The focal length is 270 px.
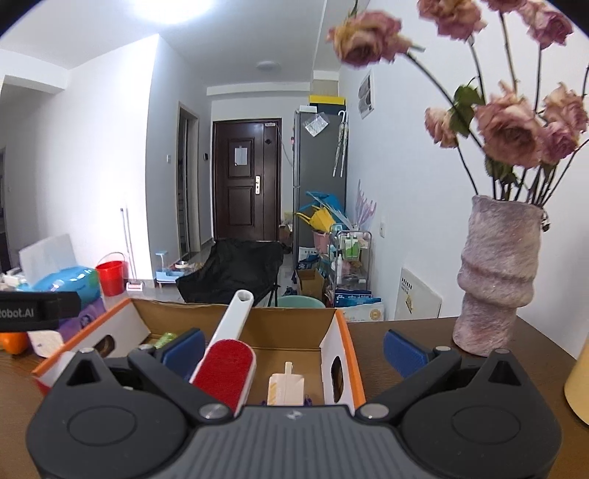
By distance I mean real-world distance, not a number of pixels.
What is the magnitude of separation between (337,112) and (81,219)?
3.03m

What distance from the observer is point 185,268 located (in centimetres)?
278.8

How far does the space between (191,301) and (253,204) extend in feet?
10.95

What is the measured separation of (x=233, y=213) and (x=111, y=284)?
8.538 ft

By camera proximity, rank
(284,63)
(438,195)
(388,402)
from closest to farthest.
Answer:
(388,402) → (438,195) → (284,63)

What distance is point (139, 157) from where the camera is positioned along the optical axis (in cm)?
215.8

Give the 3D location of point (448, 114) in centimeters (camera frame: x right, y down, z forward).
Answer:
(22.4, -22.3, 31.1)

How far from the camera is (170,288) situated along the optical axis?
99.44 inches

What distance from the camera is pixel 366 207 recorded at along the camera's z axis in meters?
2.03

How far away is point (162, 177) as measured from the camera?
263.2cm

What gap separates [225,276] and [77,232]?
7.126 feet

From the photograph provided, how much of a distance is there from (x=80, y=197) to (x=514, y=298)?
3353mm

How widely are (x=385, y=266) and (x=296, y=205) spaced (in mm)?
1511

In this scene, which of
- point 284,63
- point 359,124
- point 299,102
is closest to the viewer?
point 359,124

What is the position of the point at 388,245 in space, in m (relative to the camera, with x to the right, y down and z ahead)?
(0.553, -0.120, 1.571)

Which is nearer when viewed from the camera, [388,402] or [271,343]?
[388,402]

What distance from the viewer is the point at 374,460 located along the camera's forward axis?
0.04 metres

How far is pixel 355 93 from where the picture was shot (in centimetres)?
214.2

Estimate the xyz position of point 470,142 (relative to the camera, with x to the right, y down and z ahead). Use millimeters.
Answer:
(579, -409, 706)

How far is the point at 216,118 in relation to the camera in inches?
157.37

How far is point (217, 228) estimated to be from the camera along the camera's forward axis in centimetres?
457.6

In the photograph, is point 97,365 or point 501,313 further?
point 501,313

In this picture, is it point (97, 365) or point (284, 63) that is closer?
point (97, 365)
